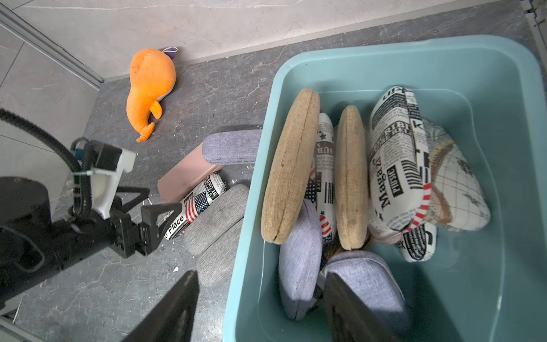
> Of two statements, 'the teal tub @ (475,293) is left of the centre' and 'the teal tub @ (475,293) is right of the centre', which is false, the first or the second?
The first
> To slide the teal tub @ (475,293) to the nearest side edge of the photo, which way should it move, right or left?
Right
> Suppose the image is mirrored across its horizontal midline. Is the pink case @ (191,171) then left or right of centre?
Left
